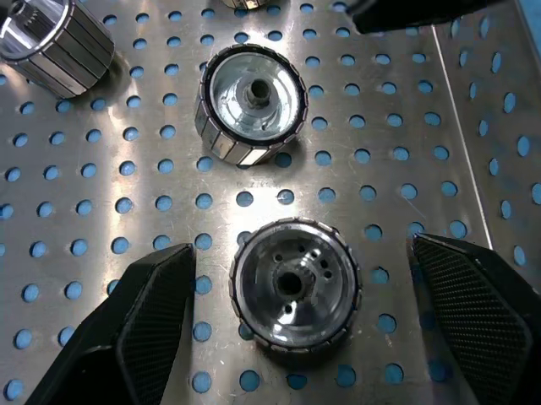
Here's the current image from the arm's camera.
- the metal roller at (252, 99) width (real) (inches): 1.4
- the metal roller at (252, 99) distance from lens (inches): 4.3
